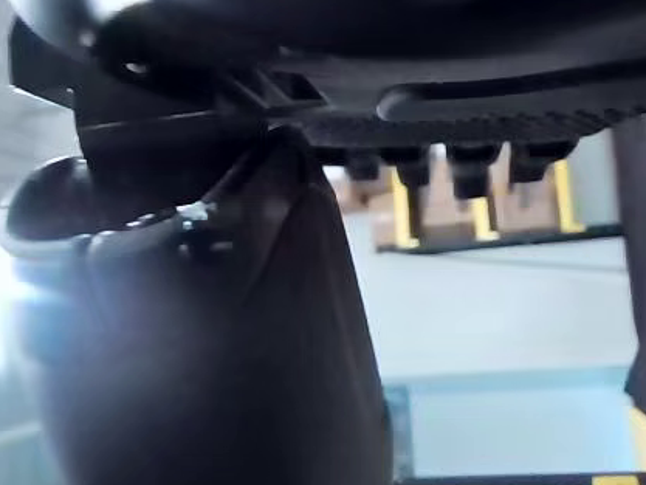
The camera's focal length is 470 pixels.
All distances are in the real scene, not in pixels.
Query: What's the as-the-crow-flies distance from the point at <309, 113> to the point at <298, 73>?
Result: 1.0 centimetres.
Query: distance from camera to the point at <312, 39>?
Result: 5.5 centimetres.
Query: Let me know the depth of the point at <298, 73>.
Result: 6.1 centimetres.
Query: How far away from the viewer does the point at <257, 87> sit?
Result: 6.5 centimetres.
Query: How much distance separates the camera from the point at <594, 61>?
Result: 5.5 centimetres.
Query: Tell me the distance from the viewpoint to the point at <369, 72>.
Result: 5.9 centimetres.
Query: how far apart the point at <257, 87> and the point at <369, 72>
Result: 1.6 centimetres.
